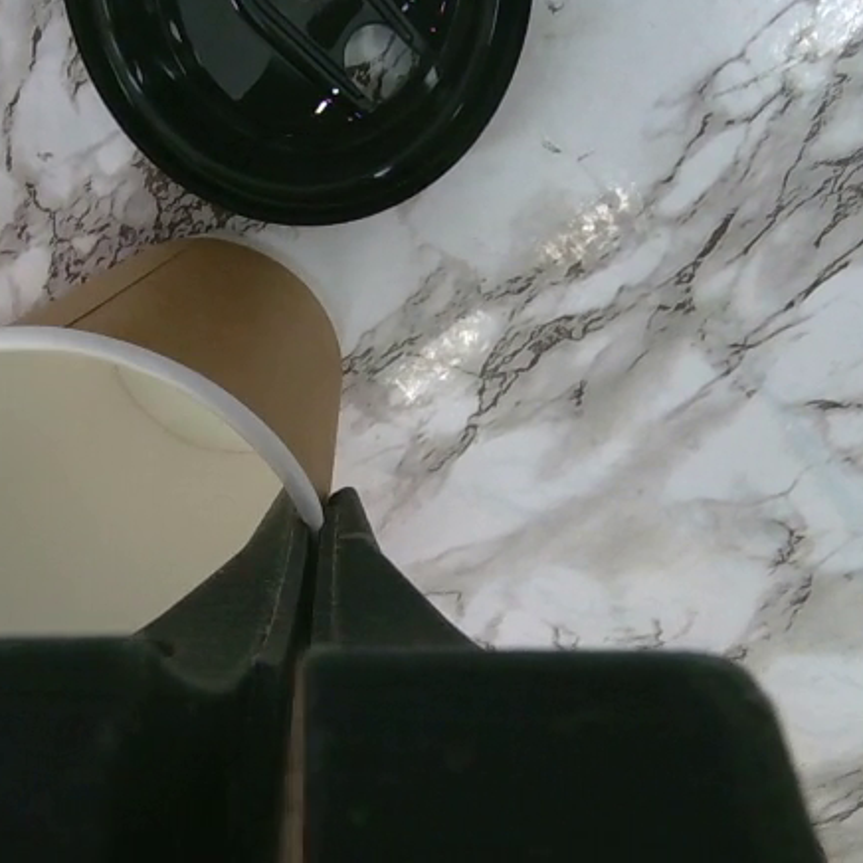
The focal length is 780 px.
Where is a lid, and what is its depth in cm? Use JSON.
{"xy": [303, 62], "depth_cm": 16.7}
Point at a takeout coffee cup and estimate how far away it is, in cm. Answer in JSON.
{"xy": [54, 472], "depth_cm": 16.7}
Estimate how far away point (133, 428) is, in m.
0.190
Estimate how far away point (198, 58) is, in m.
0.166
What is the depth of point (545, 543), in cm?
23.9
